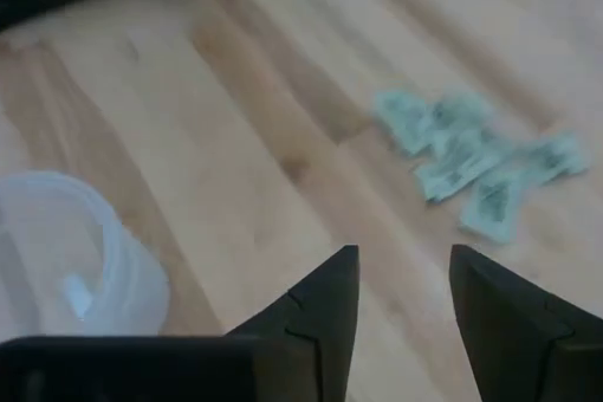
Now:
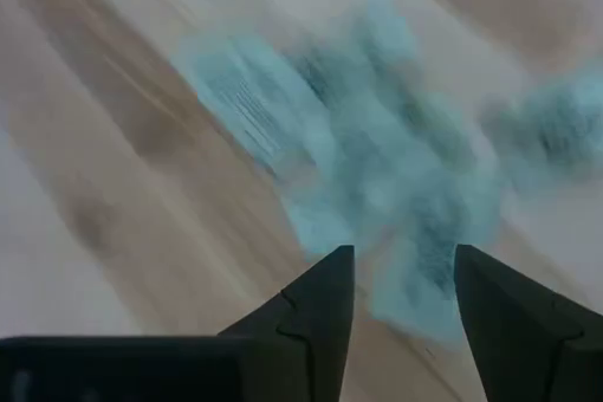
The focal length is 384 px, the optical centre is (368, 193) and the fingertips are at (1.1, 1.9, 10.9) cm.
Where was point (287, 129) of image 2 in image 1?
[422, 137]
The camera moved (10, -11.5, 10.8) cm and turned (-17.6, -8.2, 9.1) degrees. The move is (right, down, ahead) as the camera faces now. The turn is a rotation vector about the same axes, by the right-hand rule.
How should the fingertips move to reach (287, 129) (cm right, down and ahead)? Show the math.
Same point in image 1: (422, 137)
Lens distortion: small
Without the rotation = (422, 137) rotated by (17.6, 8.2, -9.1) degrees = (467, -11)
Disparity in x = 467 - 287 = 180 px
Pixels from centre = 467 - 368 = 99 px
Depth = (focal length · move right - pixels from centre · move ahead) / disparity = (384 · 10 - 99 · 10.8) / 180 = (3840 - 1069.2) / 180 = 2770.8 / 180 = 15.4 cm
Right of the camera = (x - centre x) · depth / focal length = (287 - 368) · 15.4 / 384 = -3.2 cm
Down from the camera = (y - centre y) · depth / focal length = (129 - 193) · 15.4 / 384 = -2.6 cm
From the fingertips = (right, down, depth) - fingertips = (-3.2, -2.6, 15.4) - (1.1, 1.9, 10.9) = (-4.3, -4.5, 4.5) cm
Would closing now pinch that exact spot? no
